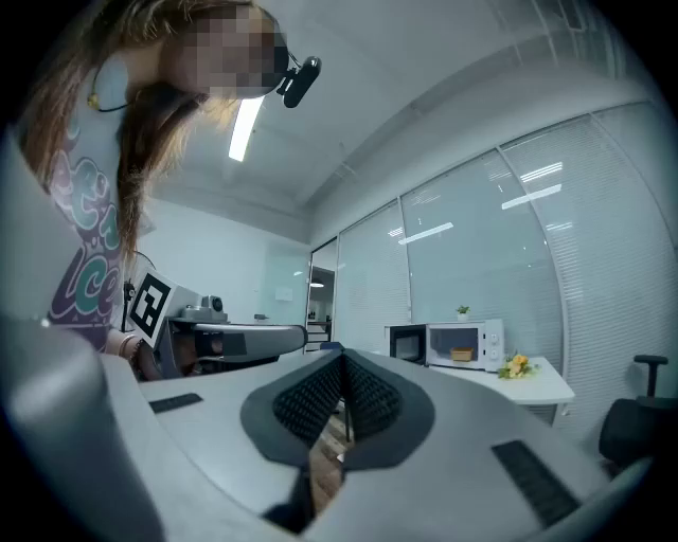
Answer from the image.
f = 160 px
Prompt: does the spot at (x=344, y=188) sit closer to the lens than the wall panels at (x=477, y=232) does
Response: No

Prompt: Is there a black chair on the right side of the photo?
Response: Yes, there is part of a black chair on the right side.

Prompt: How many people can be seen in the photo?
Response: There is one person in the photo.

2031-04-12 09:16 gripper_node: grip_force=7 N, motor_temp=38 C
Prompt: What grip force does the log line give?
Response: 7 N

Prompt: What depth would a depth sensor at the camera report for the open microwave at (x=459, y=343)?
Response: Roughly 0.86 metres.

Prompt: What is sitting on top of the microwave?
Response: A small green potted plant is on top of the microwave.

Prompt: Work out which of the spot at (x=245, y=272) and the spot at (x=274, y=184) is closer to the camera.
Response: The spot at (x=245, y=272).

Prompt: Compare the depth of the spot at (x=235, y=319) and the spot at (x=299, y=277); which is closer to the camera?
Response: The spot at (x=235, y=319) is closer.

